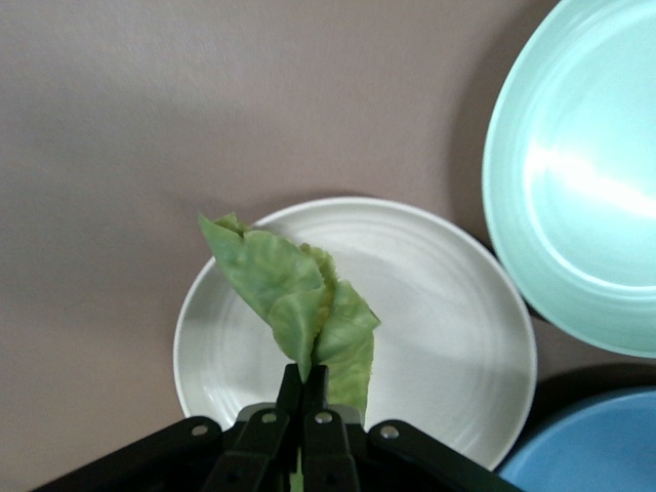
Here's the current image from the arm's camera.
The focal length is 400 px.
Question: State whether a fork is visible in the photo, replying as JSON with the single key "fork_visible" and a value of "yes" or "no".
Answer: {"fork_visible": "no"}

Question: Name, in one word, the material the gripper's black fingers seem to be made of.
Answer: Plastic

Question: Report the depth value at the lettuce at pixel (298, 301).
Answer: 0.155 m

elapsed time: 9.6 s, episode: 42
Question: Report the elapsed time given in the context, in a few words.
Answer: 9.6 seconds

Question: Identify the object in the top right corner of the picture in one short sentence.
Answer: It is a mint-green plate.

